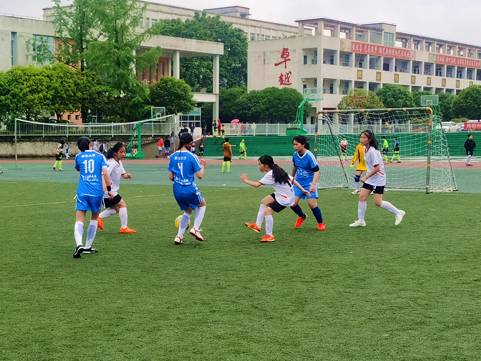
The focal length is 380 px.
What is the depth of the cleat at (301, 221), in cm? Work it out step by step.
Endpoints: (305, 214), (295, 227)
Physical size ≈ 24.5 cm
Size in pixels = √((305 − 295)² + (227 − 214)²) = 16 px
Distance from the camera = focal length × physical size / size in pixels = 380 × 24.5 / 16 = 581.9 cm
